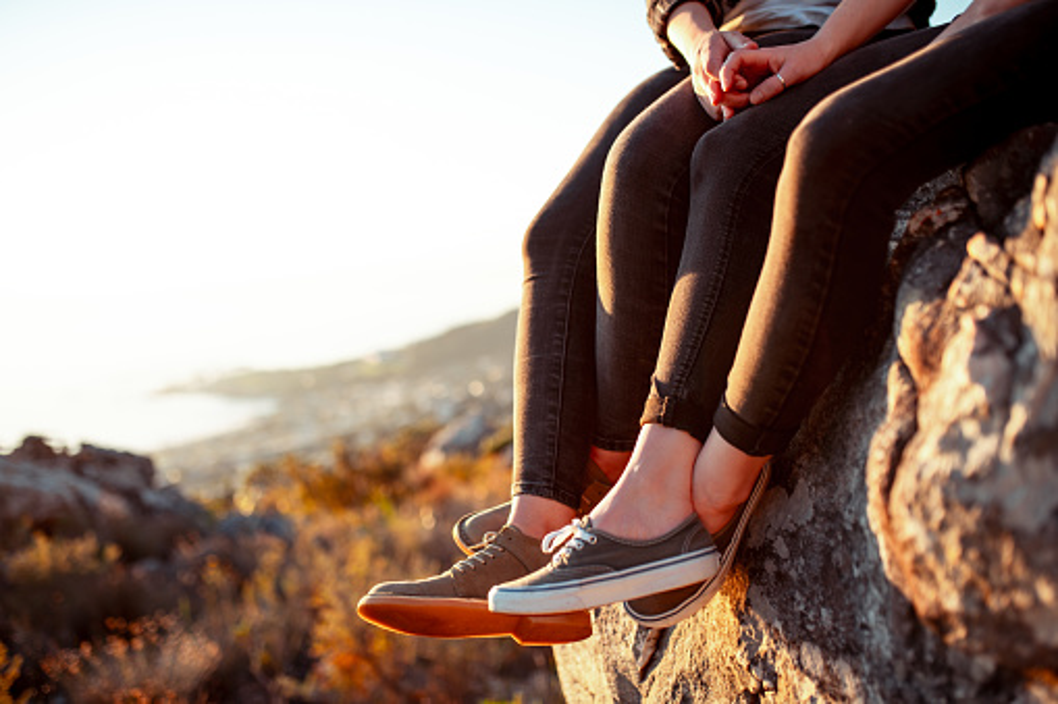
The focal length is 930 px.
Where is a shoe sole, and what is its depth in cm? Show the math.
Location: (470, 619)
Edge pixels: (356, 609), (591, 632)
Apparent size = √((591 − 356)² + (632 − 609)²) = 236 px
Physical size ≈ 28.0 cm
Depth = focal length × physical size ÷ apparent size = 930 × 28.0 ÷ 236 = 110.3 cm
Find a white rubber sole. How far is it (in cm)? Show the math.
Location: (605, 586)
Edge pixels: (489, 607), (718, 565)
Apparent size = √((718 − 489)² + (607 − 565)²) = 233 px
Physical size ≈ 24.9 cm
Depth = focal length × physical size ÷ apparent size = 930 × 24.9 ÷ 233 = 99.4 cm
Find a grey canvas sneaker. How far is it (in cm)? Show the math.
Location: (607, 570)
Edge pixels: (489, 594), (713, 547)
Apparent size = √((713 − 489)² + (594 − 547)²) = 229 px
Physical size ≈ 24.7 cm
Depth = focal length × physical size ÷ apparent size = 930 × 24.7 ÷ 229 = 100.3 cm
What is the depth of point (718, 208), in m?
1.031
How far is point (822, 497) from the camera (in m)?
0.976
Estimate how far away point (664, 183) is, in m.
1.120
